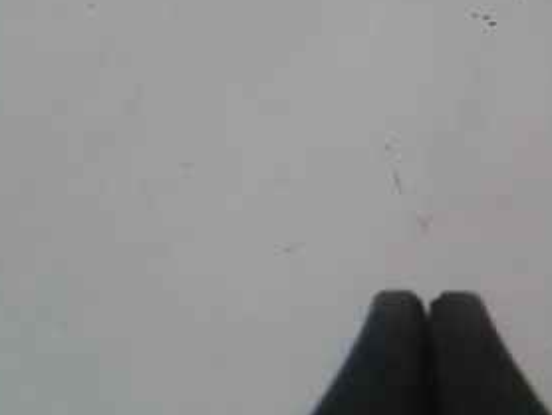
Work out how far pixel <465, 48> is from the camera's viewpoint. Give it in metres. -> 0.294 m
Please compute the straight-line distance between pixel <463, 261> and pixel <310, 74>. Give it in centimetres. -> 8.1 cm
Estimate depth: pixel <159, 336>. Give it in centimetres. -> 26.1 cm
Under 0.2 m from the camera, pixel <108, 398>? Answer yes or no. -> No
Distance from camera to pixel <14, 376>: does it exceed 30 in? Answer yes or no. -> No
